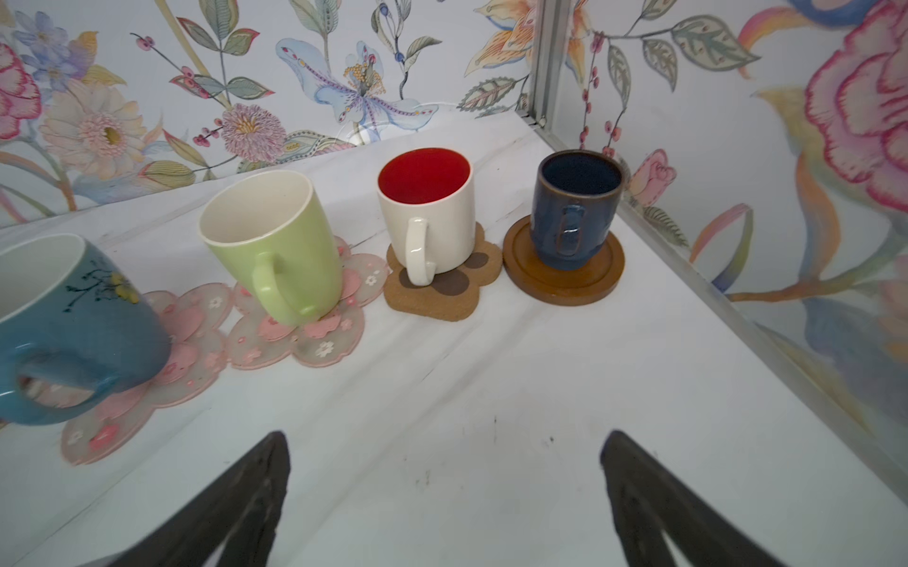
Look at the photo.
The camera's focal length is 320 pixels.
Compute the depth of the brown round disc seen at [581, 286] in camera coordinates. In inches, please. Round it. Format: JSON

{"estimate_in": 11}

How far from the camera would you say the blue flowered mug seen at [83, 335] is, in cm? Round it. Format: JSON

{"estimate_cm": 21}

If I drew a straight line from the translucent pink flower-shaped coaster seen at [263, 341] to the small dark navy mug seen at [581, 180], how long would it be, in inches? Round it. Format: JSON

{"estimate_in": 12}

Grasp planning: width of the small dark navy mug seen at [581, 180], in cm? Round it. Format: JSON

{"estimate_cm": 6}

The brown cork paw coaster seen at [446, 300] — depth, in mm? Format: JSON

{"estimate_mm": 283}

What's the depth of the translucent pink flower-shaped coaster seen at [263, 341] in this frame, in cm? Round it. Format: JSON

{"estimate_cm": 28}

